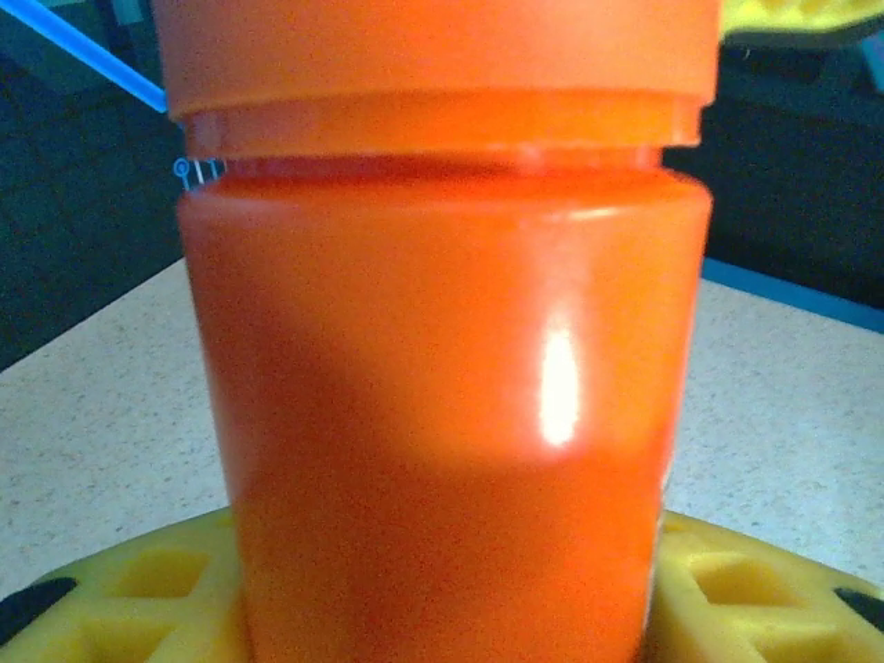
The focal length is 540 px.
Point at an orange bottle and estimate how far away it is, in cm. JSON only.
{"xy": [444, 247], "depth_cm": 4.0}
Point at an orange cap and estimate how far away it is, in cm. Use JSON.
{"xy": [268, 76], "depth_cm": 4.2}
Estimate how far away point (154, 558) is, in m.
0.067
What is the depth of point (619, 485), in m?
0.051
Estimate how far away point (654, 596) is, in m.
0.061
